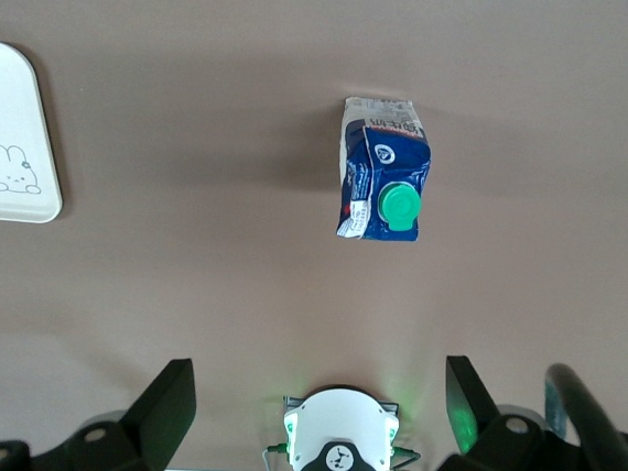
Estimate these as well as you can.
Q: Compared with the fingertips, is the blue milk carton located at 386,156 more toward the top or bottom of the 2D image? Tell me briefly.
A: The blue milk carton located at 386,156 is nearer the top of the 2D image than the fingertips.
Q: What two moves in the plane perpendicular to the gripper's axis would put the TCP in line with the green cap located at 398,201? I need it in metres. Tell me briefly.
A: Go 0.050 metres to the right and 0.046 metres up.
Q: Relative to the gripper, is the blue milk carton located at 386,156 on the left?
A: No
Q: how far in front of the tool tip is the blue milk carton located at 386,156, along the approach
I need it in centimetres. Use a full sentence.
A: The fingertips would draw level with the blue milk carton located at 386,156 after a forward move of 17.5 centimetres.
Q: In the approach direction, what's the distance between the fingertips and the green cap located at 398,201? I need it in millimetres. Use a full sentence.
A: Ignoring sideways offset, the green cap located at 398,201 is ahead of the fingertips along the tool axis by 166 millimetres.
